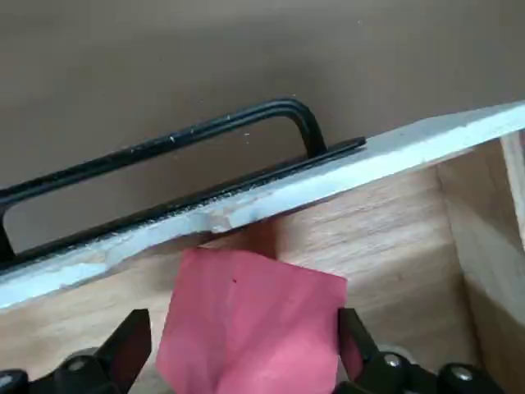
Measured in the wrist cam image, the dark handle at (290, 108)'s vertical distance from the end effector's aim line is 9.7 centimeters up.
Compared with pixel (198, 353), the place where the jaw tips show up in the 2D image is higher.
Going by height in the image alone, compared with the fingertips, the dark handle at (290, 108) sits higher.
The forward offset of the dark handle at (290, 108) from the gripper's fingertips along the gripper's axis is 0.6 centimeters.
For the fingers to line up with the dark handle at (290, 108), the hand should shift 2.1 centimeters right.
